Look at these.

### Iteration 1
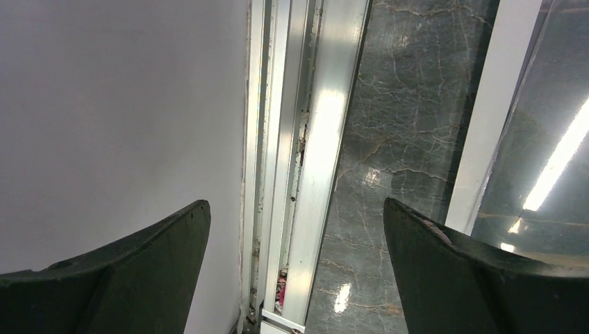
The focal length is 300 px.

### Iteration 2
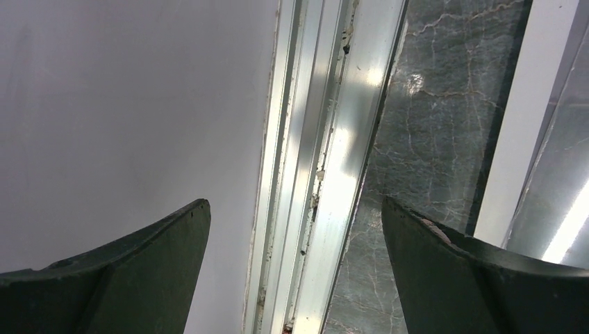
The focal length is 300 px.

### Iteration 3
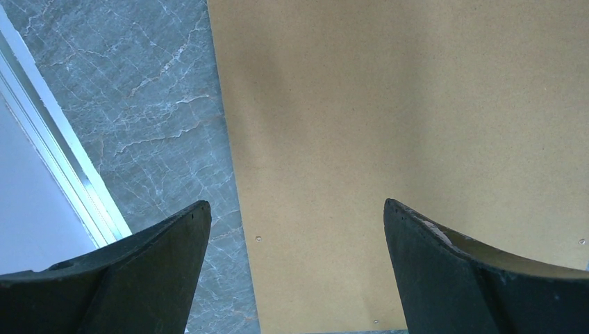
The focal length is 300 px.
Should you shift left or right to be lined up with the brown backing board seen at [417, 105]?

Right.

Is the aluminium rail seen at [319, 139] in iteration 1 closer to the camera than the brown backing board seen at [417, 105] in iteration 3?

Yep.

